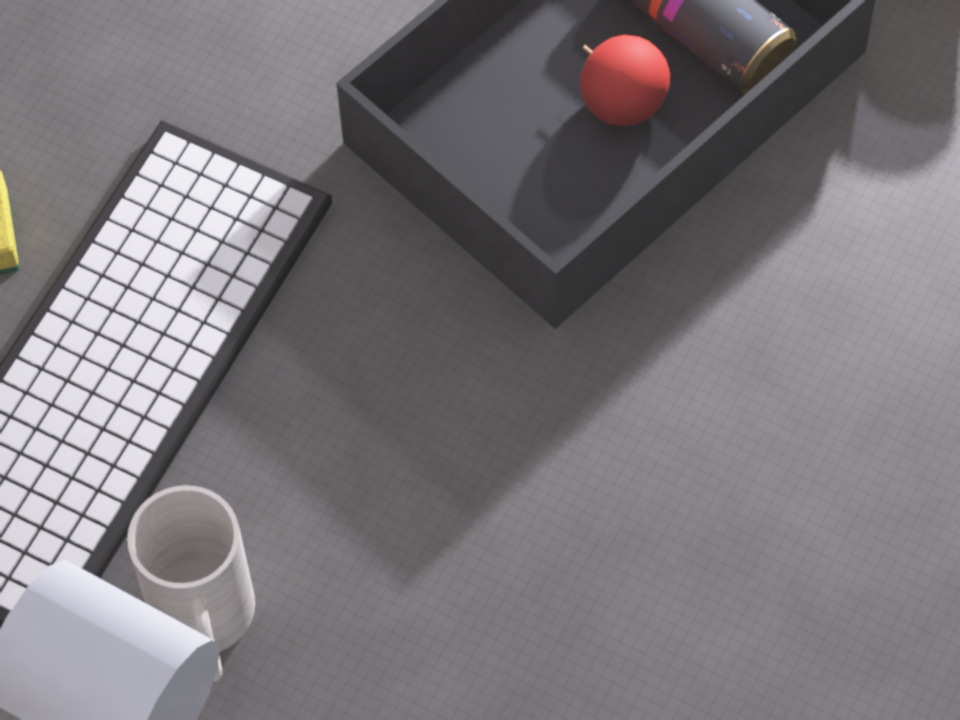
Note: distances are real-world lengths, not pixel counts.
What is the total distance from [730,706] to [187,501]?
35.1 cm

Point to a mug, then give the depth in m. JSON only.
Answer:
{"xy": [190, 552], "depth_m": 1.790}

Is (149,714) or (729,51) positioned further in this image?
(729,51)

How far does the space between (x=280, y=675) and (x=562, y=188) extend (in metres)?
0.38

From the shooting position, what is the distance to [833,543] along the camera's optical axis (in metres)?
1.80

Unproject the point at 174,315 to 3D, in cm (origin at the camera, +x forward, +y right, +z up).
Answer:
(186.9, -19.7, 2.9)

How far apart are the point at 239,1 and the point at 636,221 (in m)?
0.34

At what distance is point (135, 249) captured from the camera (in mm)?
1888

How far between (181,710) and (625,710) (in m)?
0.51

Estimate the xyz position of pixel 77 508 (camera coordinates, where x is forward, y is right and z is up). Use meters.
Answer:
(1.804, -0.251, -0.093)

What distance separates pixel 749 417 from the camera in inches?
72.60

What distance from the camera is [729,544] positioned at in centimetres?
180.4

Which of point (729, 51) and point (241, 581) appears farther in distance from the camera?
point (729, 51)

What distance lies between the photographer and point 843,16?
1892 mm

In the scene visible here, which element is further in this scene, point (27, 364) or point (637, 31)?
point (637, 31)

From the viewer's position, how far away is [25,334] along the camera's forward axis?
1864 mm

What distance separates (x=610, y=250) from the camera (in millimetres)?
1854

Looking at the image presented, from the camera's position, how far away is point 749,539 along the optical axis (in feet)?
5.92
